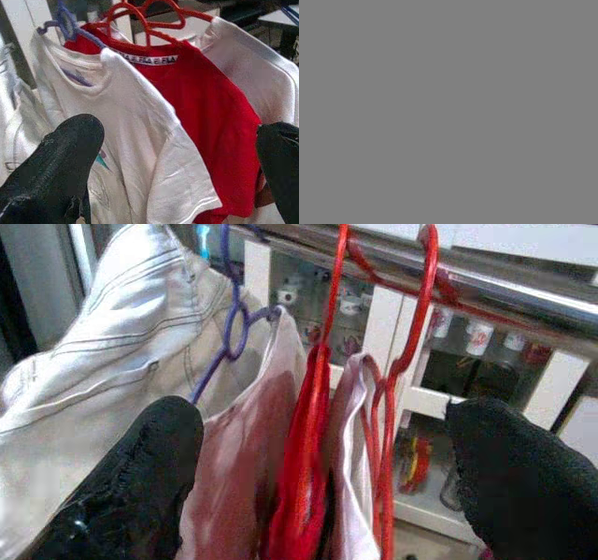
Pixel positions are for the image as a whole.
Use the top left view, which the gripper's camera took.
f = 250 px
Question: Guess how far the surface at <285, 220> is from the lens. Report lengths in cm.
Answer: 8 centimeters.

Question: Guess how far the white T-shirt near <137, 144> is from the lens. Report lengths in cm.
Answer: 33 centimeters.

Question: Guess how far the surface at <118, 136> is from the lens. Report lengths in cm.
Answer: 35 centimeters.

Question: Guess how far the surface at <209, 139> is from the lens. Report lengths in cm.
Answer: 34 centimeters.

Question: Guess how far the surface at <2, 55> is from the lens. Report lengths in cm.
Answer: 25 centimeters.

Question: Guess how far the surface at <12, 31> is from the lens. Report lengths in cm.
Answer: 76 centimeters.

